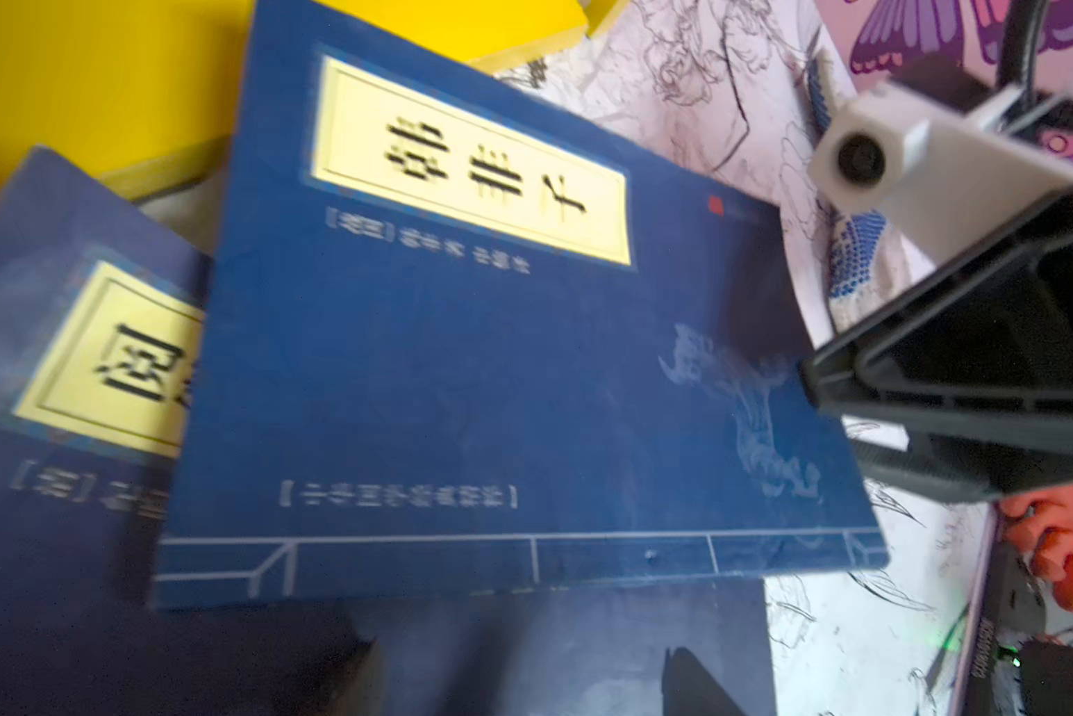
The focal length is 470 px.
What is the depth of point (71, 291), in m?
0.081
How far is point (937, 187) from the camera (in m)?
0.154
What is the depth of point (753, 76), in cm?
30.3
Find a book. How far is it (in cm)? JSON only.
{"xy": [502, 401], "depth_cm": 11.4}
